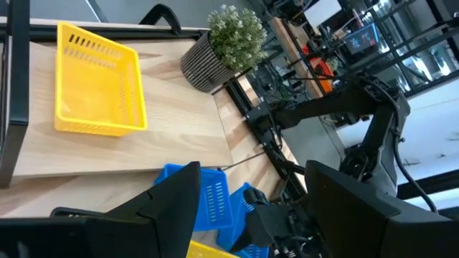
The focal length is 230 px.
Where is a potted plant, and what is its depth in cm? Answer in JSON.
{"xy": [225, 52], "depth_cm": 55.4}
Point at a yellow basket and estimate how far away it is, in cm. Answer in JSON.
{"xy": [99, 90], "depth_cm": 37.5}
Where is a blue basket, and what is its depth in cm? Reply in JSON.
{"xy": [214, 216], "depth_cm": 48.7}
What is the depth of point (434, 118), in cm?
387.6
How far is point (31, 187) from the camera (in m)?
0.30
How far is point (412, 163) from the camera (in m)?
4.19
